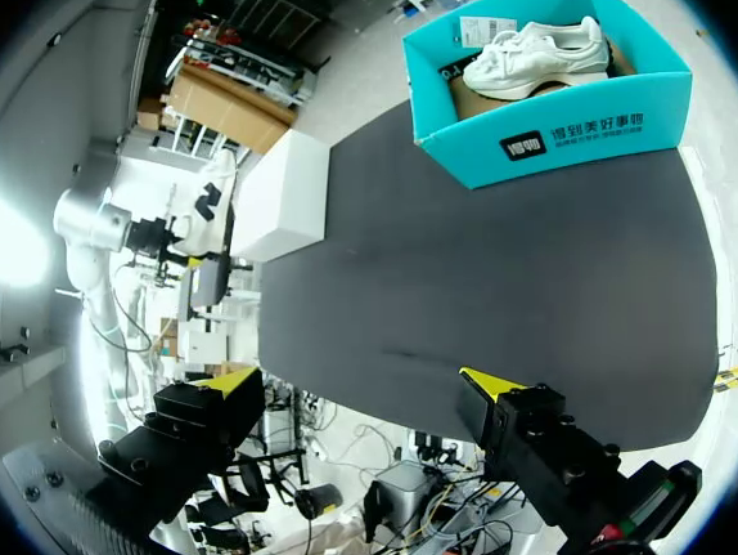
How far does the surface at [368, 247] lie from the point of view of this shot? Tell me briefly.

The scene depth at the surface at [368, 247] is 57.9cm.

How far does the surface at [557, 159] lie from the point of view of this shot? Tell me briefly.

The scene depth at the surface at [557, 159] is 28.9cm.

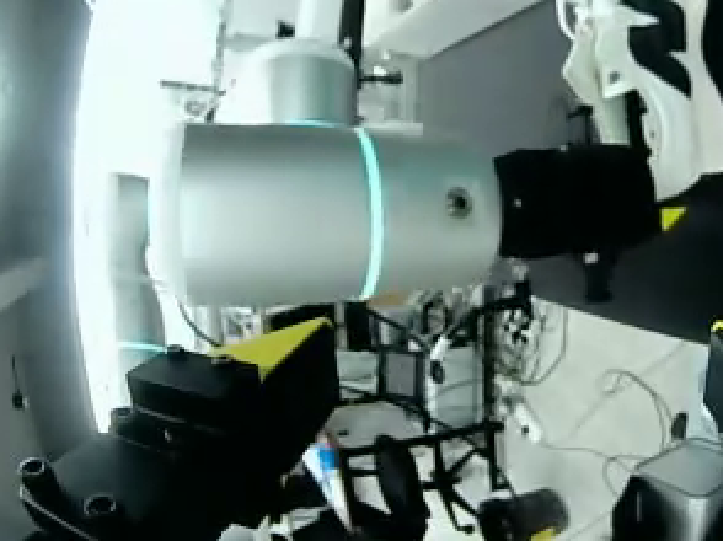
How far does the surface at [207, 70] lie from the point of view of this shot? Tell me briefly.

The scene depth at the surface at [207, 70] is 463.6cm.

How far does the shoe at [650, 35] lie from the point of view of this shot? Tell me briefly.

The scene depth at the shoe at [650, 35] is 33.4cm.

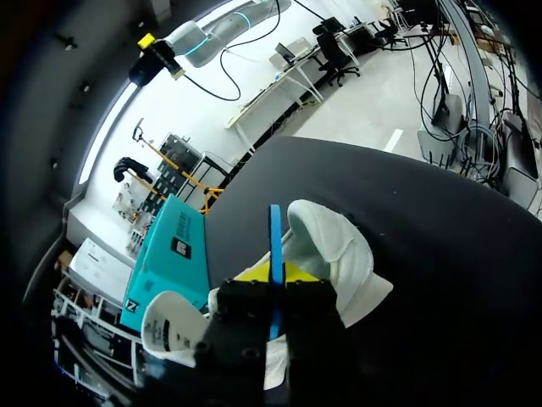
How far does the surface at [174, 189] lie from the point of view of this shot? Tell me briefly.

The scene depth at the surface at [174, 189] is 244.2cm.

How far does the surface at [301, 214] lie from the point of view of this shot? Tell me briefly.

The scene depth at the surface at [301, 214] is 11.4cm.

